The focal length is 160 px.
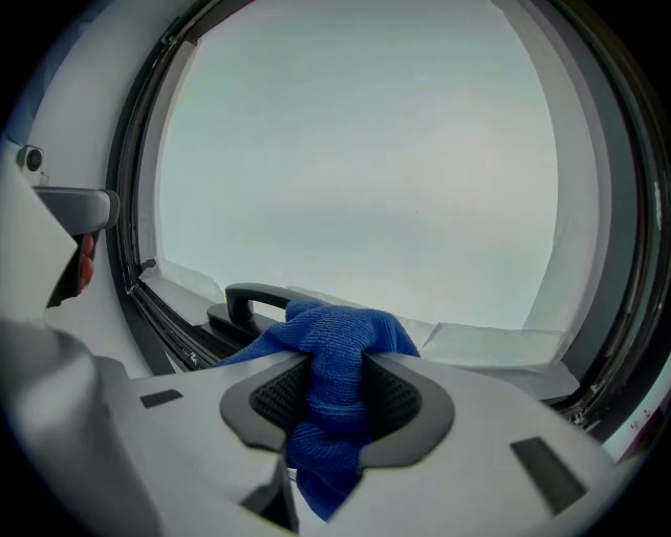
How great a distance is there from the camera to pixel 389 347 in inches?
3.56

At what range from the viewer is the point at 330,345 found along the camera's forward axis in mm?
84

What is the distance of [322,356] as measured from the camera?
0.083 metres

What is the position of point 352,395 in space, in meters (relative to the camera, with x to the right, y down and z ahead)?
(0.010, 0.076, 0.080)

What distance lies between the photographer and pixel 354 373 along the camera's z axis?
82mm

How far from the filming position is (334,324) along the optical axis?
90 millimetres

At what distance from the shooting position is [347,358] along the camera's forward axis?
0.081 m

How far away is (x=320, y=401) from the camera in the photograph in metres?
0.078

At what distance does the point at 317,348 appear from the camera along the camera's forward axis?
0.280ft

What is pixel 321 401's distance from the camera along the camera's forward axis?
0.078 metres
